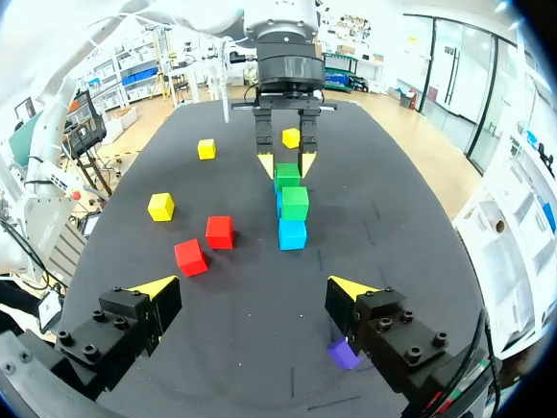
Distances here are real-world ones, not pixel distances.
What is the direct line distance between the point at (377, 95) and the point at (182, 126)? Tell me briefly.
About 4673 millimetres.
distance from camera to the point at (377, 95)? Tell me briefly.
Close to 3661 millimetres.
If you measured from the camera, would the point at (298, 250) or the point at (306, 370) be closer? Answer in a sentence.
I'd say the point at (306, 370).
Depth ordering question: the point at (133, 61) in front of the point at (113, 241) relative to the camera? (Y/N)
N.
